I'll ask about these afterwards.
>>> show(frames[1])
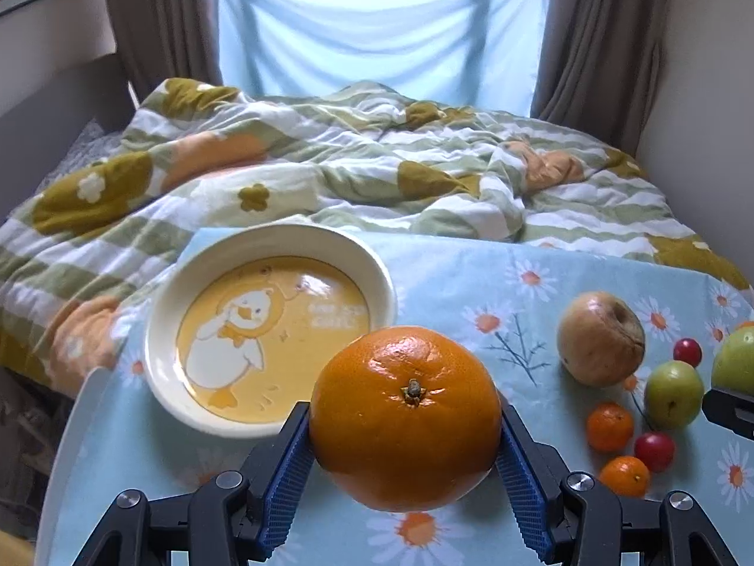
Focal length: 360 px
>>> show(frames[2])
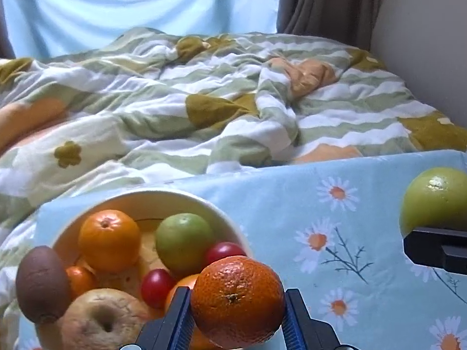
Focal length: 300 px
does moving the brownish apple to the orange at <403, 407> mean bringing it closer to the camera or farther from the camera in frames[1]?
closer
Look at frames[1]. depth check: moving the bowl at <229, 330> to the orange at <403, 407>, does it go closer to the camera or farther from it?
closer
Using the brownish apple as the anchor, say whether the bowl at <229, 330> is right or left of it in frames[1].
left
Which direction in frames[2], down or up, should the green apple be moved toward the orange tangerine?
down
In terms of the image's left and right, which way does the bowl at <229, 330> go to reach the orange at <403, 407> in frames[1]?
right
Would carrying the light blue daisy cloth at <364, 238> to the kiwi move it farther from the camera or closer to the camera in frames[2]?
closer
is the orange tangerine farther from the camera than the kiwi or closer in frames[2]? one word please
closer
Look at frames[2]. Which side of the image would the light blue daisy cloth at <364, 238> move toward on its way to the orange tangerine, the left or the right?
left
